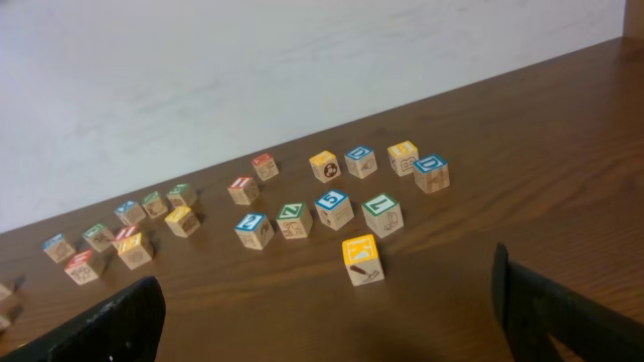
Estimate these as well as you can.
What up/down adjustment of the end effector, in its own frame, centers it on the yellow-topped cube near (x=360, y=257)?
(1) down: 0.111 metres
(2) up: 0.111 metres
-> (1) down: 0.111 metres
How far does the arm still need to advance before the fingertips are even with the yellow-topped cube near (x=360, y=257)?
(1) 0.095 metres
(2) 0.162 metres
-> (2) 0.162 metres
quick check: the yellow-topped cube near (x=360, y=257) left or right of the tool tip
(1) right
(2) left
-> (1) right
